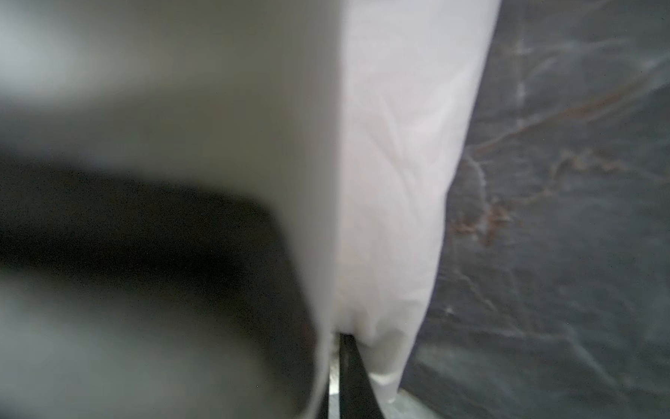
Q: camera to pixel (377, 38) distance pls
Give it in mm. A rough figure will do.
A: 58 mm
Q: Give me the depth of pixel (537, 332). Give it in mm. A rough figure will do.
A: 61 mm
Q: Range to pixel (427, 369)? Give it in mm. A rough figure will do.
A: 83 mm
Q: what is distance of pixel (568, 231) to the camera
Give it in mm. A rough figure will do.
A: 53 mm
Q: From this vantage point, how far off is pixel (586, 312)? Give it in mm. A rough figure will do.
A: 55 mm
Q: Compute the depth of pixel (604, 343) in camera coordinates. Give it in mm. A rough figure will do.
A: 55 mm
